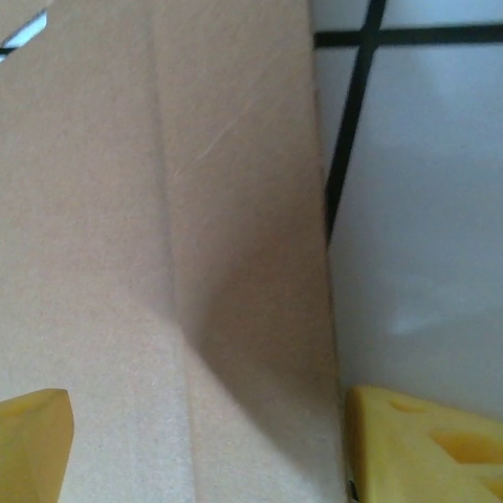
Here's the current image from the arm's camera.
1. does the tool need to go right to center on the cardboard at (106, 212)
No.
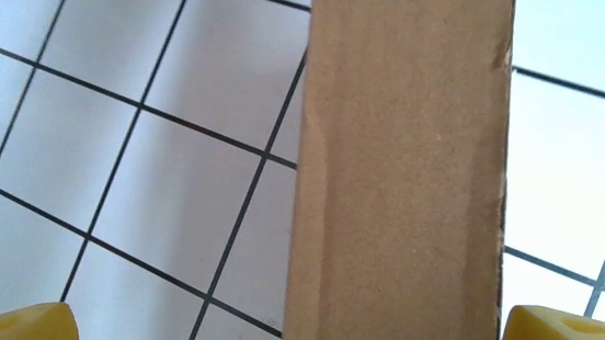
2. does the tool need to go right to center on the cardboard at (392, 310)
Yes.
